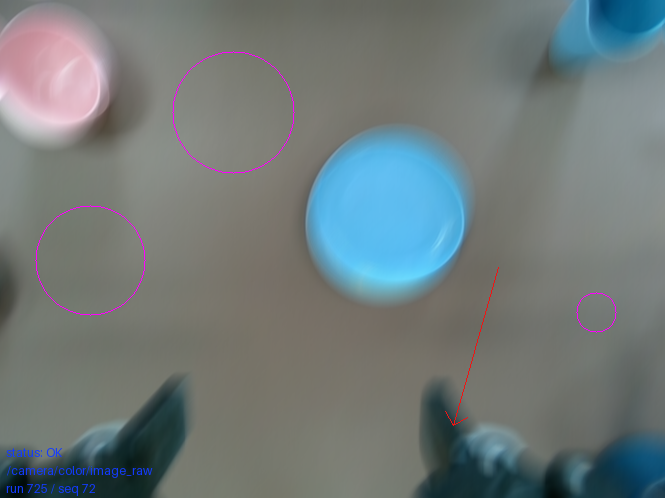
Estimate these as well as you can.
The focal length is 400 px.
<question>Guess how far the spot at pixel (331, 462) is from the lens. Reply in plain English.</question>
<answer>From the lens, the spot at pixel (331, 462) is about 591 millimeters away.</answer>
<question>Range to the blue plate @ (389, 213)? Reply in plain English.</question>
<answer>From the lens, the blue plate @ (389, 213) is about 526 millimeters away.</answer>
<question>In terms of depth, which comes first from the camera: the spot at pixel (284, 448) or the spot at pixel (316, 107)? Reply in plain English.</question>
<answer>Depth-wise, of the spot at pixel (284, 448) and the spot at pixel (316, 107), the nearer is the spot at pixel (316, 107).</answer>
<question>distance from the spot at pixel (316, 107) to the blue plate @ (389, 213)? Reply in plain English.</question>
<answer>The spot at pixel (316, 107) and the blue plate @ (389, 213) sit about 164 millimeters from each other.</answer>
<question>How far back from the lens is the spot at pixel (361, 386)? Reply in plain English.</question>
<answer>The camera's distance to the spot at pixel (361, 386) comes out to 568 millimeters.</answer>
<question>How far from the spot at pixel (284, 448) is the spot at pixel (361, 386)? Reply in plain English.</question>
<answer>Going straight from the spot at pixel (361, 386) to the spot at pixel (284, 448) covers 153 millimeters.</answer>
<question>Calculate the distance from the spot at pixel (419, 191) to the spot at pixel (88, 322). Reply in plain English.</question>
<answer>As the crow flies, the spot at pixel (419, 191) to the spot at pixel (88, 322) is 502 millimeters.</answer>
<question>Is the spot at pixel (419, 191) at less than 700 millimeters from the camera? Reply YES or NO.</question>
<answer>YES</answer>
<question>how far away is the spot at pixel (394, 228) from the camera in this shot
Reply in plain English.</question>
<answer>From where the picture was taken, the spot at pixel (394, 228) is about 528 millimeters away.</answer>
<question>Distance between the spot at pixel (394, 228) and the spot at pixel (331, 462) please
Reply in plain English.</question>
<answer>Taking depth into account, the spot at pixel (394, 228) and the spot at pixel (331, 462) are 357 millimeters apart.</answer>
